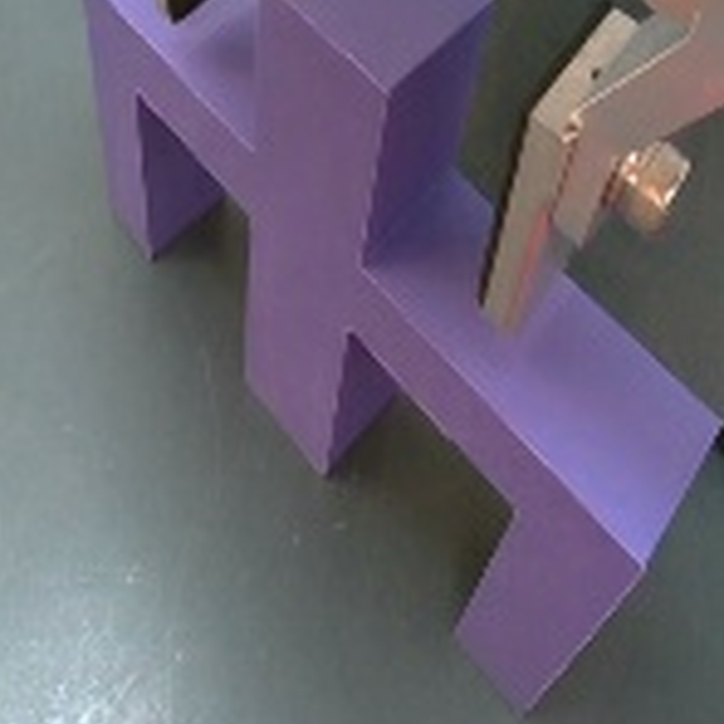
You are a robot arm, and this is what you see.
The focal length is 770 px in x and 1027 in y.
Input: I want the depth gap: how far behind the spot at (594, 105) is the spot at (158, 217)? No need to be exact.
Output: About 112mm.
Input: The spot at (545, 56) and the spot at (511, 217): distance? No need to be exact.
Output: About 117mm.
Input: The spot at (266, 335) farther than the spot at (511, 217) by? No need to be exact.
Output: About 65mm.
